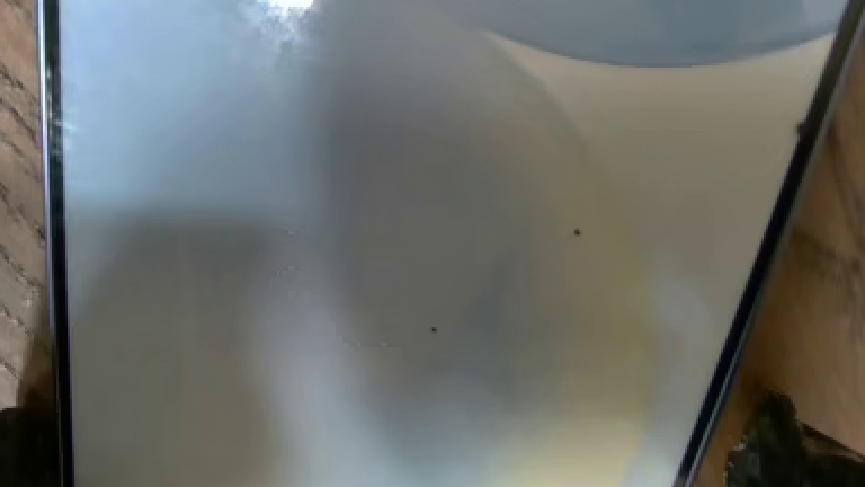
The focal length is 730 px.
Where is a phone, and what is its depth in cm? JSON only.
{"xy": [451, 19], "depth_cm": 7.6}
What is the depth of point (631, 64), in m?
0.077
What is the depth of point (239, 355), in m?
0.091
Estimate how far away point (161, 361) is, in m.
0.092
